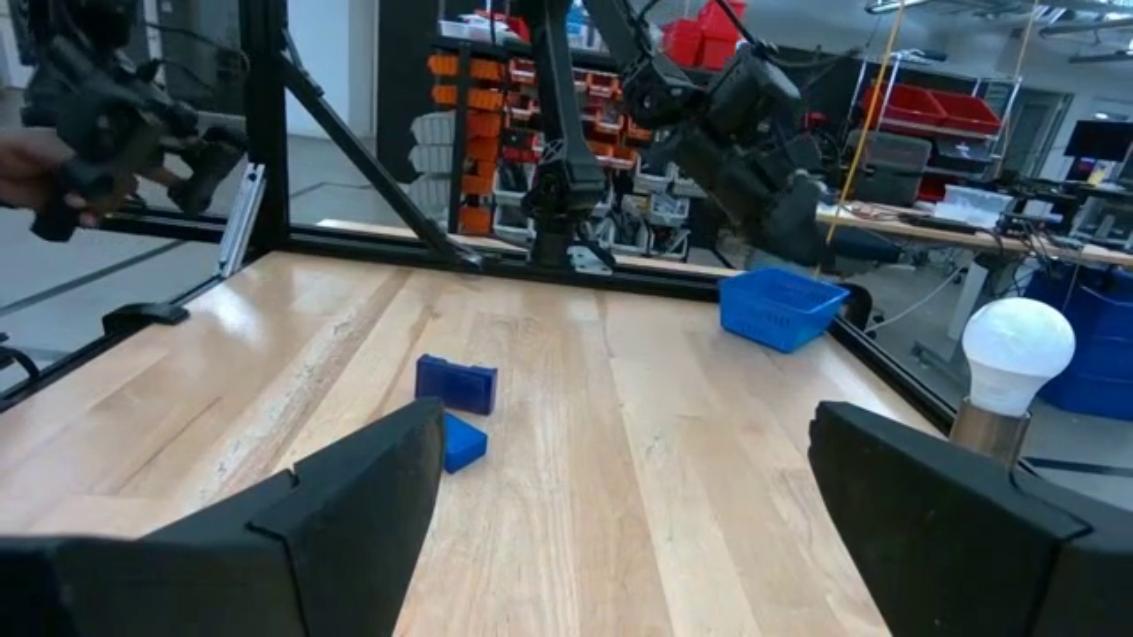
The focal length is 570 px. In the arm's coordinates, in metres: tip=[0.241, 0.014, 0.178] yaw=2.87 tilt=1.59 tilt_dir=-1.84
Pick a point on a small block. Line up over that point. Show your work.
Small block: pixel (462, 383)
Spot straight below the gripper: below the image
Gap right in the image ≈ -0.076 m
Gap up in the image ≈ 0.300 m
Image right, in the arm's axes = (cos(yaw), sin(yaw)) = (cos(2.87), sin(2.87)) = (-0.963, 0.268)
Image up, in the arm's axes = (-sin(yaw), cos(yaw)) = (-0.268, -0.963)
Move = gap right · image right + gap up · image up = -0.076 · (-0.963, 0.268) + 0.300 · (-0.268, -0.963) = (-0.007, -0.309) m
New position = tip + move = (0.241, 0.014) + (-0.007, -0.309) = (0.234, -0.295) m
Length of the move = √((-0.007)² + (-0.309)²) = 0.309 m
Lined up to begin with (within 0.02 m)? 0.309 ≥ 0.02, so no
